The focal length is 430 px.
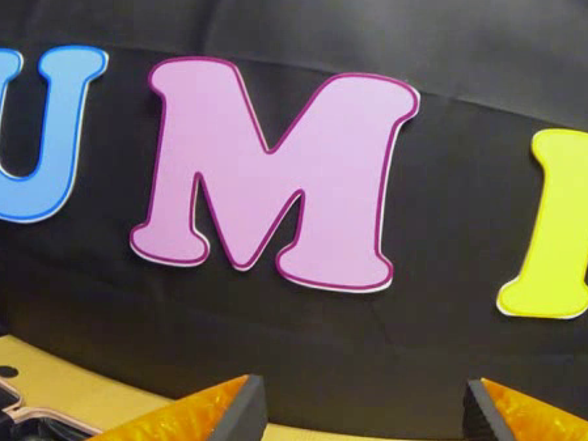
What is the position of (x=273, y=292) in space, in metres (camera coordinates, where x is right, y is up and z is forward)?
(-0.030, -0.108, 0.545)

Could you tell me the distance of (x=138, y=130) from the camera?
52.9 cm

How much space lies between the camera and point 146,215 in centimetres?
54.5

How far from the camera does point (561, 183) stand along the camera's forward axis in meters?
0.48

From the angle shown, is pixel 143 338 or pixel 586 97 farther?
pixel 143 338

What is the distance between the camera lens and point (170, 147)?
0.53 metres

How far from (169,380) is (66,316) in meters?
0.22

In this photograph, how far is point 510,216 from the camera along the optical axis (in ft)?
1.63

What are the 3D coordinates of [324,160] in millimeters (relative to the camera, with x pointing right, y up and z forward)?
(37, 85, 510)

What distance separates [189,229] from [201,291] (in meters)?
0.10

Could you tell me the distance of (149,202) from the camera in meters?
0.54

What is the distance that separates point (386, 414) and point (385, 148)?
17.97 inches

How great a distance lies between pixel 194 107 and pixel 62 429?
0.55 metres

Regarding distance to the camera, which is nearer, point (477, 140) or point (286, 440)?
point (477, 140)

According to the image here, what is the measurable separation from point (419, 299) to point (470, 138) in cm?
25.1

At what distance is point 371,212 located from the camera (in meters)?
0.51

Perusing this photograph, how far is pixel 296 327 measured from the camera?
55.3 cm

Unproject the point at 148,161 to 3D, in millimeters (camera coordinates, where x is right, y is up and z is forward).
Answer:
(-199, 86, 533)

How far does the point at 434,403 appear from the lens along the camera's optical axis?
556 millimetres

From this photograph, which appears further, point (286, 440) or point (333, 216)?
point (286, 440)
